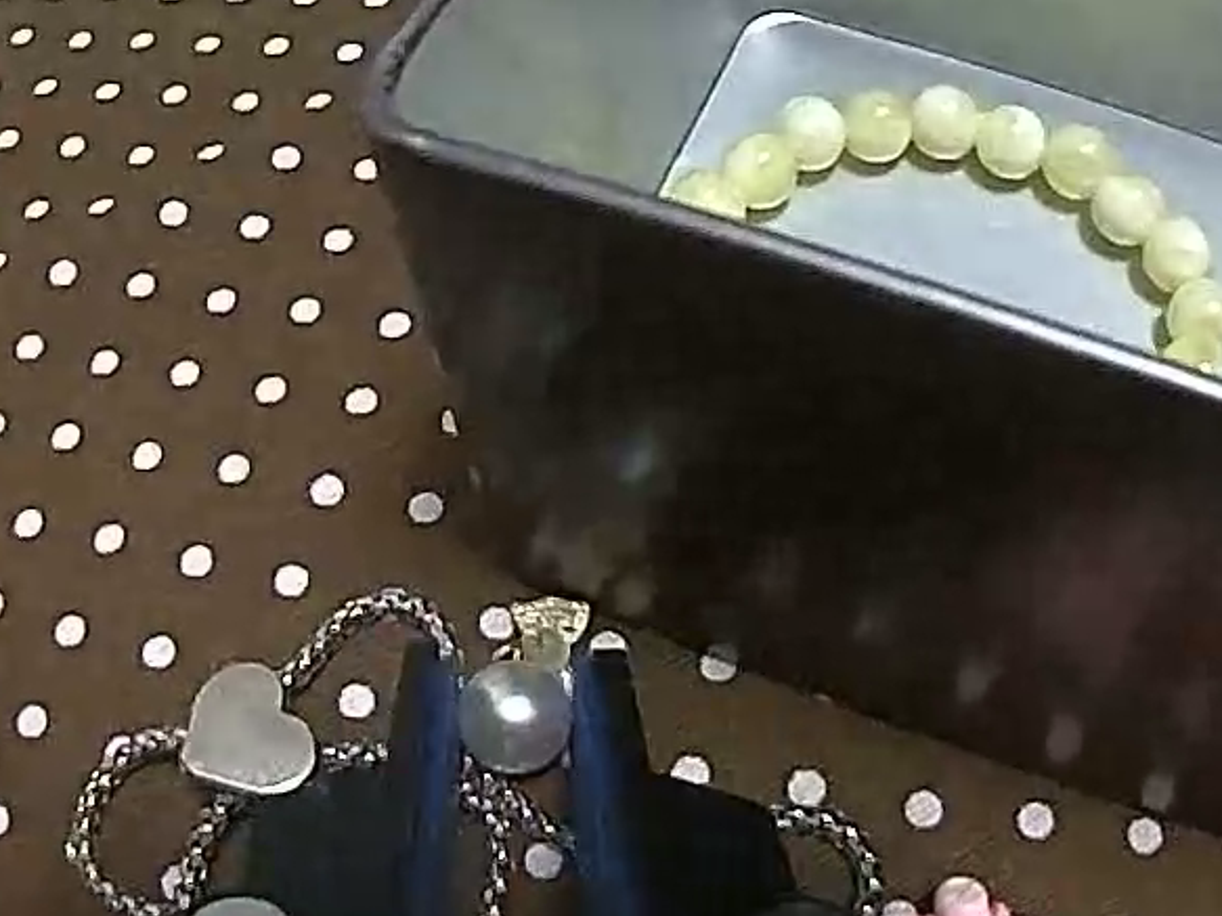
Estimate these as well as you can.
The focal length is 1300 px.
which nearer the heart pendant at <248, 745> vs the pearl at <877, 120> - the heart pendant
